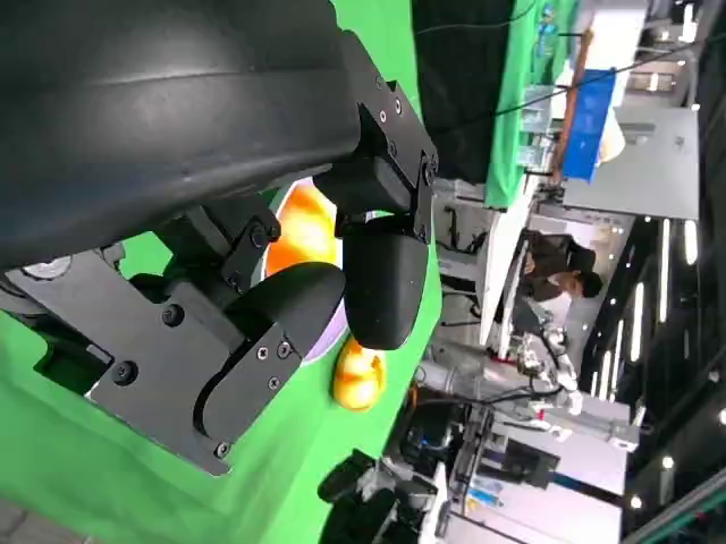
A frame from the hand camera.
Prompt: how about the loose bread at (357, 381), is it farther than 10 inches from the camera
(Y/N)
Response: Y

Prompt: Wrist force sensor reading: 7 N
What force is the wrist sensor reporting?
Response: The wrist force sensor reports 7 N.

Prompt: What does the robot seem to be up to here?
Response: It seems to be handling bread-like items on and around a plate on a green-covered table.

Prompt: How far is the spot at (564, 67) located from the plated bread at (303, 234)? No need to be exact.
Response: about 47 inches

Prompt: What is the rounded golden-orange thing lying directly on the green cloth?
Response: It looks like a small piece of bread or a bun.

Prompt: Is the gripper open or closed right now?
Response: The gripper looks open, with a gap between its two black fingertips.

